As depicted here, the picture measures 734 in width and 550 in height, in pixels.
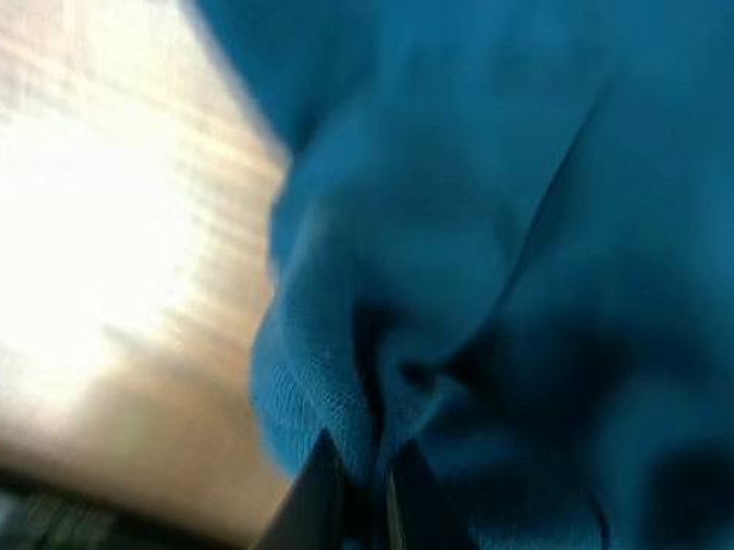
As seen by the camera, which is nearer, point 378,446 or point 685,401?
point 378,446

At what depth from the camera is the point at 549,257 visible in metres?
0.205

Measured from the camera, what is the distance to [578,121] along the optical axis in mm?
185

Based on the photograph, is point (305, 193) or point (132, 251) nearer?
point (305, 193)

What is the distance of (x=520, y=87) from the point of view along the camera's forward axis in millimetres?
180

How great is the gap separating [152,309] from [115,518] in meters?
0.139

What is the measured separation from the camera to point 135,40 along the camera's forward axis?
0.597 feet

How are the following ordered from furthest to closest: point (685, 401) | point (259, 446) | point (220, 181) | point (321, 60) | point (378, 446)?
point (259, 446), point (685, 401), point (220, 181), point (321, 60), point (378, 446)

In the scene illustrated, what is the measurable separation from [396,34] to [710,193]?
136 mm

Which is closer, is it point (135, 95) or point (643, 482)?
point (135, 95)

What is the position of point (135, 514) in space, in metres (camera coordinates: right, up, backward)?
(-0.131, -0.136, -0.280)

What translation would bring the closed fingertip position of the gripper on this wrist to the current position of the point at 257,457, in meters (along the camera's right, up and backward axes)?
(-0.057, -0.062, -0.164)

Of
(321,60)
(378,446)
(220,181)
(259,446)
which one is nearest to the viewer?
(378,446)

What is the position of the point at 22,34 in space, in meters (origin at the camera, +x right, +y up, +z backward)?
(-0.127, 0.089, -0.182)

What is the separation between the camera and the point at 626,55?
0.174 metres

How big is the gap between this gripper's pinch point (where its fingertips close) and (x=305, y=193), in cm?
12.0

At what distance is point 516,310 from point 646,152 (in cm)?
8.0

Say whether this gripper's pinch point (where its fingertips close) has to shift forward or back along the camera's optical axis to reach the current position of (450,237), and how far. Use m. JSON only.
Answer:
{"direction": "forward", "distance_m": 0.101}

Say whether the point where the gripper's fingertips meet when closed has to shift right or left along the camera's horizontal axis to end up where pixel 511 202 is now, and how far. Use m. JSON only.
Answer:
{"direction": "right", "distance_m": 0.057}

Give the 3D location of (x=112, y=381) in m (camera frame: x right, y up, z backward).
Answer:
(-0.125, -0.052, -0.243)

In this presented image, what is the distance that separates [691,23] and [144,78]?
0.198 m

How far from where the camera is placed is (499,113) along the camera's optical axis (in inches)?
7.24

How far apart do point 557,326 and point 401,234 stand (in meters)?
0.082

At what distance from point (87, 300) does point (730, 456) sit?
30.5 centimetres

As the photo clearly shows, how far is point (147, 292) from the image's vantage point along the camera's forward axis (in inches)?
8.80

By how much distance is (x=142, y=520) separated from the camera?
282 millimetres

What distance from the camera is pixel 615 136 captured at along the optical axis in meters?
0.186
